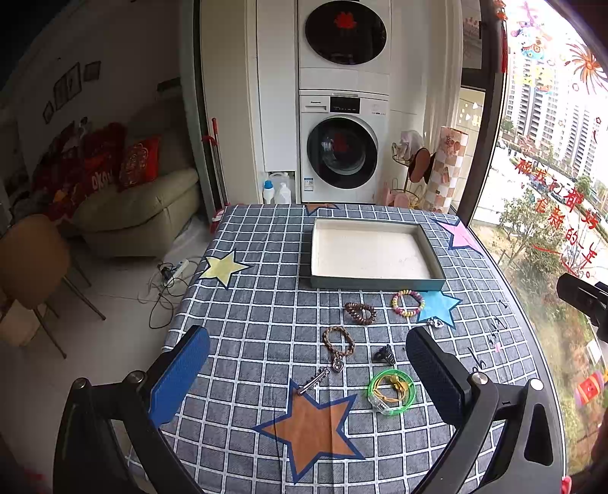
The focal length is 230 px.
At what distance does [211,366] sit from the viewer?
1.101 feet

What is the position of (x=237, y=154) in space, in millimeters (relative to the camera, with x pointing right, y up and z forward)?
(-392, 599, 1194)

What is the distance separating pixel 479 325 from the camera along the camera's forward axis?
1.225ft

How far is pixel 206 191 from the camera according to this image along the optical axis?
4.533 ft

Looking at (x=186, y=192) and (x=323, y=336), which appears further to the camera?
(x=186, y=192)

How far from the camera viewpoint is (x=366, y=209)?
690mm

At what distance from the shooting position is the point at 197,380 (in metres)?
0.314

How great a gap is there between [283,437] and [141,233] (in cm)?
126.1

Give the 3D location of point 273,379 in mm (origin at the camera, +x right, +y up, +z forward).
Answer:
(-50, -184, 325)

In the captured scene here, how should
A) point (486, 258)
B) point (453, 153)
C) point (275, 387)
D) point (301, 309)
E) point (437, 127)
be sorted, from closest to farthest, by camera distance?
1. point (275, 387)
2. point (301, 309)
3. point (486, 258)
4. point (453, 153)
5. point (437, 127)

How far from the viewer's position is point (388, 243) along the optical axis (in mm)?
562

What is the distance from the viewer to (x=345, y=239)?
0.576m

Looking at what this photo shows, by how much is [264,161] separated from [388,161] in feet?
2.900

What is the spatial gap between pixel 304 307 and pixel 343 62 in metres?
1.440

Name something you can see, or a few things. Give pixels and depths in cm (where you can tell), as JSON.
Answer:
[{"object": "dark brown bracelet", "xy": [360, 313]}, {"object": "colourful bead bracelet", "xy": [407, 303]}, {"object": "sofa", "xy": [144, 205], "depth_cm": 96.8}, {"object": "empty grey tray", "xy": [434, 259], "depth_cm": 48.9}, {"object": "yellow band", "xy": [391, 390]}, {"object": "key charm", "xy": [338, 341], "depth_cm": 37.6}]

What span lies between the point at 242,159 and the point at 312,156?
500 mm

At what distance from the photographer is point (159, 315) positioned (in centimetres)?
103.1

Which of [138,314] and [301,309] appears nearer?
[301,309]
